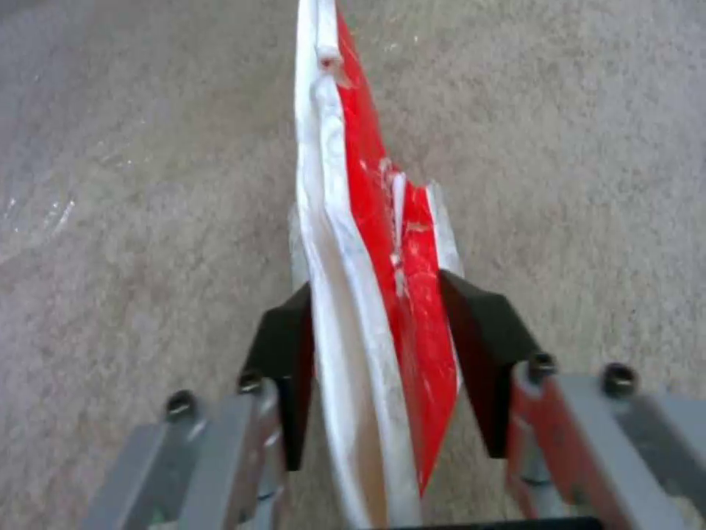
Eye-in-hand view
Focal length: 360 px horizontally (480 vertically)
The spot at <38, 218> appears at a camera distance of 20.5 cm.
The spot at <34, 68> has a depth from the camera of 25.3 cm.
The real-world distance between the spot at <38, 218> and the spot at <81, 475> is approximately 11.9 cm.
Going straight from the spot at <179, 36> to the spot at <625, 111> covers 28.8 cm.
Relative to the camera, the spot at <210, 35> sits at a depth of 25.3 cm.
